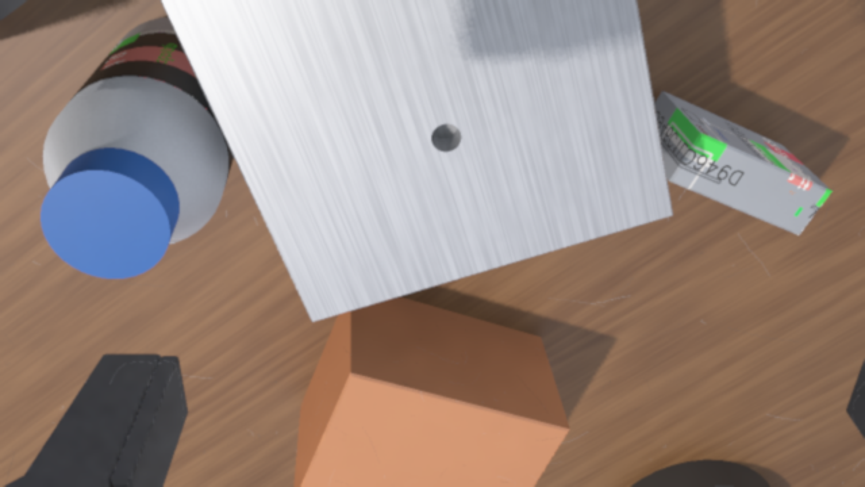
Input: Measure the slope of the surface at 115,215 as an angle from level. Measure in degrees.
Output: 0
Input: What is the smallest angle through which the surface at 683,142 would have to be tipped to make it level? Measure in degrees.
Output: 90
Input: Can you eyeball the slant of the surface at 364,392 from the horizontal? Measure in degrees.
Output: 0
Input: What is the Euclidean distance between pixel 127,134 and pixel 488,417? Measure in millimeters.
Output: 158
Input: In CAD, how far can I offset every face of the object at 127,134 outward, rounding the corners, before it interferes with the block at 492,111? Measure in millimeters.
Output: 5
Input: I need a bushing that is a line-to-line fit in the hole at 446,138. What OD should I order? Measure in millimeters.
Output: 8
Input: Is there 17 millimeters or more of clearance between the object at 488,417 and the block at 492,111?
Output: yep
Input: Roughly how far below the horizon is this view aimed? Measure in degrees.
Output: 59
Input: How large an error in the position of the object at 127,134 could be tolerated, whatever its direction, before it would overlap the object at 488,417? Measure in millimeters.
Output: 75
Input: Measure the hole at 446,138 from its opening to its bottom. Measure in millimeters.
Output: 9
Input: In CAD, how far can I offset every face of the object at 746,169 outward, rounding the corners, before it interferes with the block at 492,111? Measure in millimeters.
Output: 13
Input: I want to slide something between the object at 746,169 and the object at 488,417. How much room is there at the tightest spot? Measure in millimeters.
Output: 95
